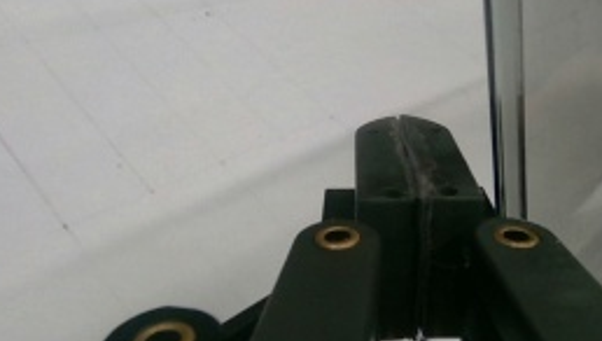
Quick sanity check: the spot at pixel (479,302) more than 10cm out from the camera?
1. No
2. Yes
1.
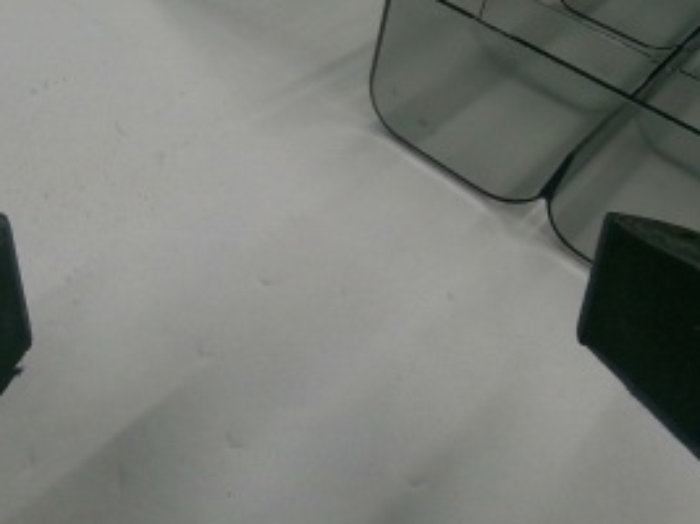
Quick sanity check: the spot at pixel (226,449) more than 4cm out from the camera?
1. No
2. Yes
2.
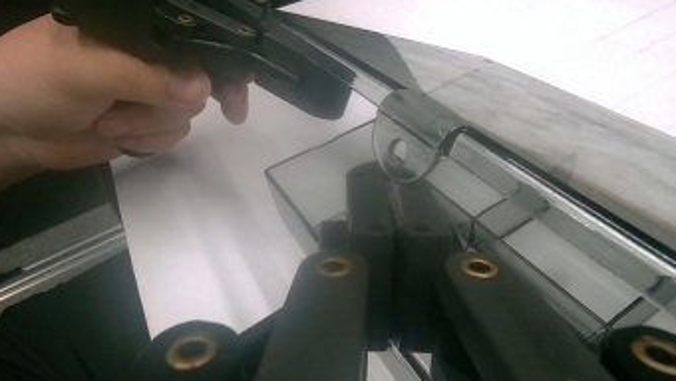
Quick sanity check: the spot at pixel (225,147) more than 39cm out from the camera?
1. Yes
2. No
2.
